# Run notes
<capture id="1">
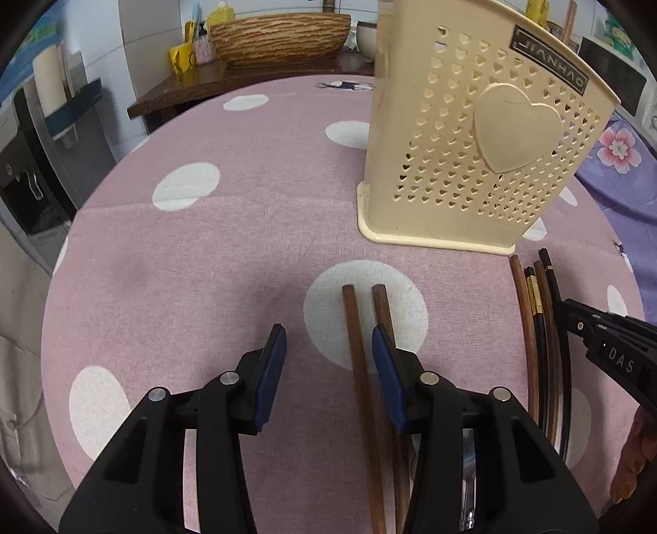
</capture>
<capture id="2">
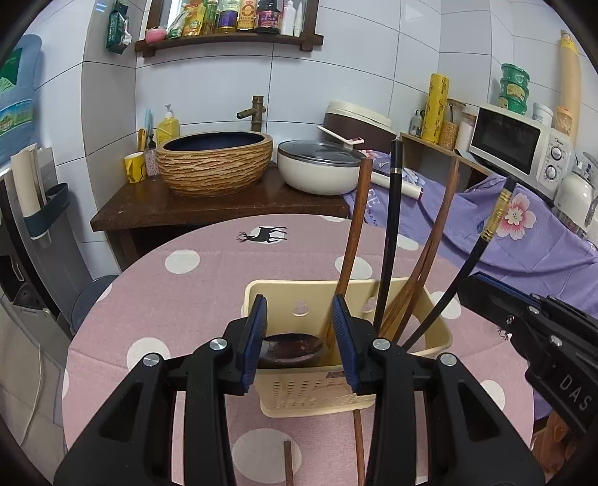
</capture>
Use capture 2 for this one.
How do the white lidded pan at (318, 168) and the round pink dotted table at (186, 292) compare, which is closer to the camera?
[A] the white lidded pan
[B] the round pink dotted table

B

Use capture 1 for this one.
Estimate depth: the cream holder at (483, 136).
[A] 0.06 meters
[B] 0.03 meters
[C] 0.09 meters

C

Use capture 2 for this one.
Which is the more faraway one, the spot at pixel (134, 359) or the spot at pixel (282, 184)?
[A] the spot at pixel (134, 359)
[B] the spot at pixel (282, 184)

B

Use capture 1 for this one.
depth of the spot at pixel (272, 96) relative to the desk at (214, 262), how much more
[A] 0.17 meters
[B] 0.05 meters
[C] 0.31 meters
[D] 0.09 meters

A

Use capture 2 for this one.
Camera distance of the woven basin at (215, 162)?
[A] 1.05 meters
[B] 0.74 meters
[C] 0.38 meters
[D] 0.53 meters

D

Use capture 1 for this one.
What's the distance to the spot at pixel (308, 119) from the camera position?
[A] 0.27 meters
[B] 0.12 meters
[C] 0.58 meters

A

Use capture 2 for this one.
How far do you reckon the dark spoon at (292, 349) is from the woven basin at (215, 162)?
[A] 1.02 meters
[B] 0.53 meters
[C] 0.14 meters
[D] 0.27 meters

B

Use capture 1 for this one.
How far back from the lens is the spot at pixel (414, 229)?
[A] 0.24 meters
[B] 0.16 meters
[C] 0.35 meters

B

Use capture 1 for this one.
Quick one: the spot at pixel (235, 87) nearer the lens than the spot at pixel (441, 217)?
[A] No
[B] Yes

A

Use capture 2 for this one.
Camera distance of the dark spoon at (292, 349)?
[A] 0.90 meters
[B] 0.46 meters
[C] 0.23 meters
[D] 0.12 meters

D

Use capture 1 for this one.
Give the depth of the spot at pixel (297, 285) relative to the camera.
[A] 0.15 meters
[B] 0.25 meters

A

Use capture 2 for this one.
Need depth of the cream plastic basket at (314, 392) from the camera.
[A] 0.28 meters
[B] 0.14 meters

B

